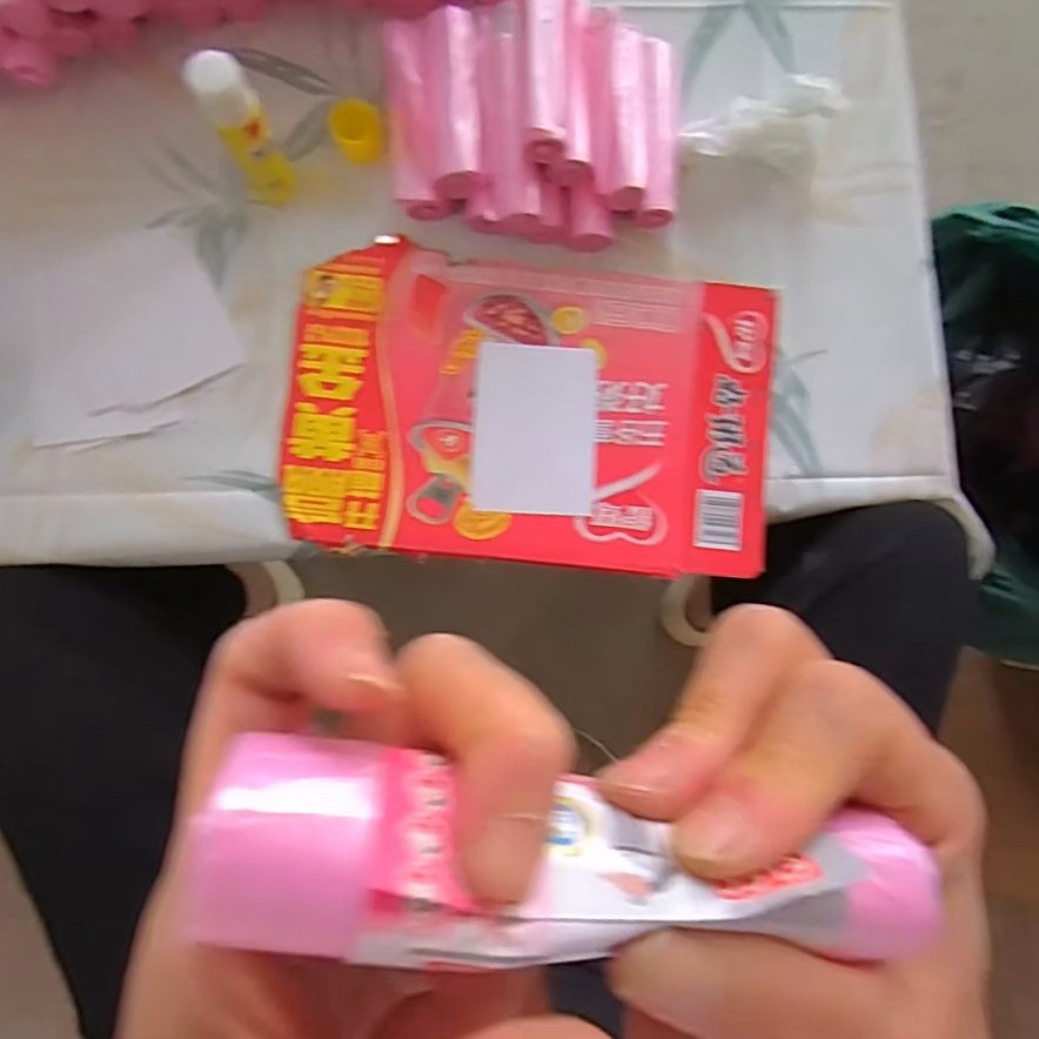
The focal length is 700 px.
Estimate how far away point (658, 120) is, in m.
0.459
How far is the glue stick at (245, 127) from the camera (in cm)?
42.1
